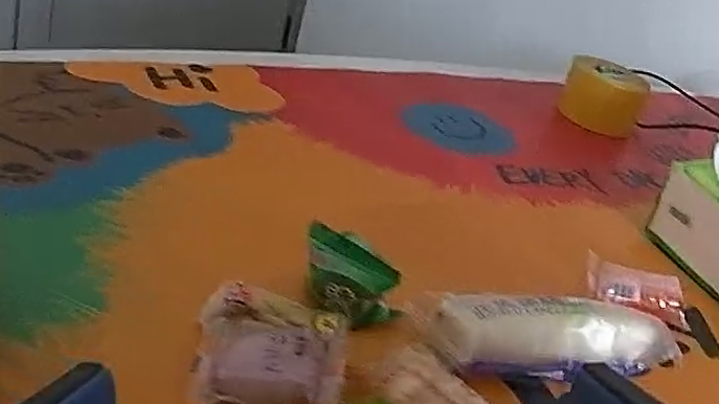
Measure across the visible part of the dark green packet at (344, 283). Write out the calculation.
True span ≈ 3.7 cm
Edges: (330, 312), (363, 244)
Apparent span = √((363 - 330)² + (312 - 244)²) = 76 px
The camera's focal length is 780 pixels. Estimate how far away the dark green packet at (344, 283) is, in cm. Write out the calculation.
Depth = focal length · true span / apparent span = 780 · 3.7 / 76 = 38.0 cm
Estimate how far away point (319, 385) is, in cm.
30.9
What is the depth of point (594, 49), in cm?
124.8
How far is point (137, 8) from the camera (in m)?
2.04
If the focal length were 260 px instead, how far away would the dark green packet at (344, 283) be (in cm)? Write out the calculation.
Depth = focal length · true span / apparent span = 260 · 3.7 / 76 = 12.7 cm
